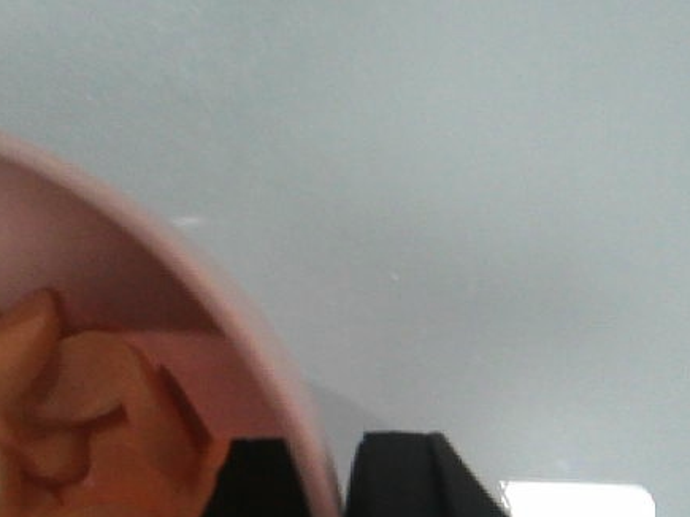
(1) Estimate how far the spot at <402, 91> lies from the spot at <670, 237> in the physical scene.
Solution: 7.4 centimetres
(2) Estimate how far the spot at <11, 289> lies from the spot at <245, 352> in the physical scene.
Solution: 5.1 centimetres
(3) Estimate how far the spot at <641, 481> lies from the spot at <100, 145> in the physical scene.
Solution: 15.9 centimetres
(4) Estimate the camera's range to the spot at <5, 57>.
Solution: 20.6 centimetres
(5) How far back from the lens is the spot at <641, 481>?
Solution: 19.0 centimetres
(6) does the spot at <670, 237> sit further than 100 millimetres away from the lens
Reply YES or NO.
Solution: YES
